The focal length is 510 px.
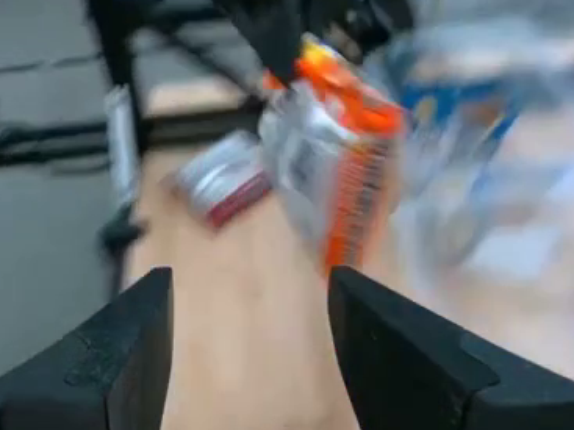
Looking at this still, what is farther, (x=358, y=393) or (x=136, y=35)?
(x=136, y=35)

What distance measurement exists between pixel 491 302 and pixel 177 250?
0.338m

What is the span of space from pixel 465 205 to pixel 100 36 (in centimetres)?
46.0

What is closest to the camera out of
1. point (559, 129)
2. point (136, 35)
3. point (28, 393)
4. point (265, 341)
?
point (28, 393)

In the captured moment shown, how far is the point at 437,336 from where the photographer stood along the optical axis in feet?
0.253

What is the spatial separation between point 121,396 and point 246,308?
48.0 cm

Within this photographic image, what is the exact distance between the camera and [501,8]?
2.916 metres

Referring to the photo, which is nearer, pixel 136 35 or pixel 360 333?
pixel 360 333

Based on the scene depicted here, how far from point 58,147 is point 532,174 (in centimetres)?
61.3

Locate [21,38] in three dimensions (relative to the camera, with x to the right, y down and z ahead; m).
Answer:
(-1.649, -1.101, 2.889)

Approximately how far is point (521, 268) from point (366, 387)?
0.438 m

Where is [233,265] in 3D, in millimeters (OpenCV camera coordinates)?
(-63, 57, 577)

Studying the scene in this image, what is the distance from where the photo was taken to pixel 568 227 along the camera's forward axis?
61.0 centimetres

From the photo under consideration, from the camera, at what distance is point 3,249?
171.6cm

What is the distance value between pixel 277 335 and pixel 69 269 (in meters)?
1.357

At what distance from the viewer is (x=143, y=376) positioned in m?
0.072

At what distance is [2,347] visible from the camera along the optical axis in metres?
1.437

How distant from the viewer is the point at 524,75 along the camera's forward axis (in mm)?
601

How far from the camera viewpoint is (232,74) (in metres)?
0.674

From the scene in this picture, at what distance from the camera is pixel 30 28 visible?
2.969 m

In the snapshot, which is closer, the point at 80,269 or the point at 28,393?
the point at 28,393

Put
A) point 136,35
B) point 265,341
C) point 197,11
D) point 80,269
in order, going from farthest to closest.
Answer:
point 80,269 → point 197,11 → point 136,35 → point 265,341

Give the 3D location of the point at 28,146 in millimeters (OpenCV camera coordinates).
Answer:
(-398, -106, 726)
